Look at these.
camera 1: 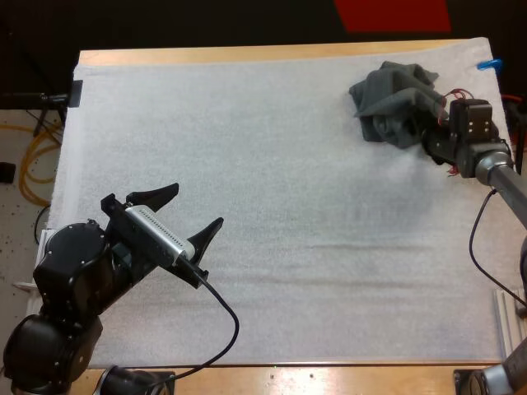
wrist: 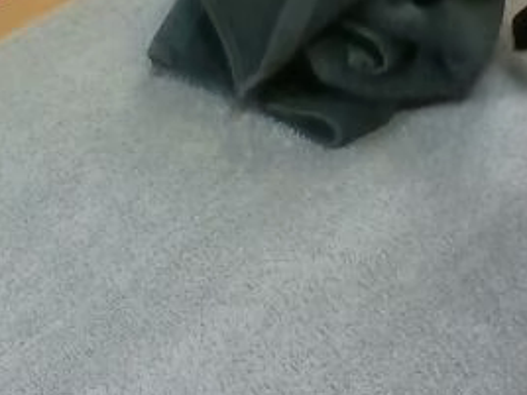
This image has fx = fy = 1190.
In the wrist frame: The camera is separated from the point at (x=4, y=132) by 59 centimetres.
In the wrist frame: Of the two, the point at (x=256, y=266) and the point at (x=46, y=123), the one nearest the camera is the point at (x=256, y=266).
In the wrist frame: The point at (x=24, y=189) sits 56 centimetres from the camera.
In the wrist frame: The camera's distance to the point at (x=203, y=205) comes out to 54 centimetres.
